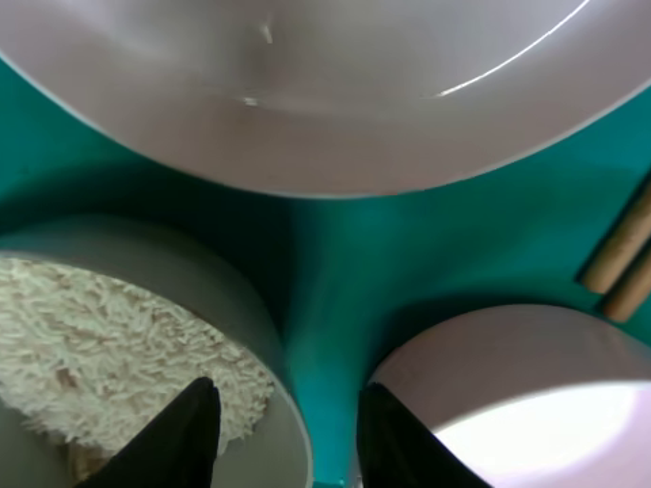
- Which is nearer to us in this shot, the pink bowl at (533, 395) or the rice at (87, 340)?
- The pink bowl.
- Say the depth of the point at (92, 61). Measure in mm.
- About 97 mm.
- When you look at this picture and think about how far things are from the camera, which would you say is nearer, the point at (242, 401) or the point at (92, 232)?
- The point at (92, 232).
- Identify the one closer to the camera: the point at (254, 286) or the point at (593, 446).
- The point at (254, 286).
